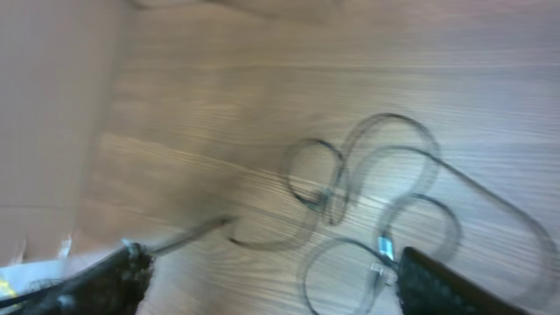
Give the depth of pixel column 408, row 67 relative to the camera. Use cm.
About 45.3cm
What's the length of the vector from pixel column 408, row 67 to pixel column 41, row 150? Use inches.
About 34.0in
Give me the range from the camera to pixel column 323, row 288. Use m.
About 0.455m
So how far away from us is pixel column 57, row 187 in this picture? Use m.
About 0.762m
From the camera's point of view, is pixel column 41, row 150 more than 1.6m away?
No
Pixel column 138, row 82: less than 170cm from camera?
Yes
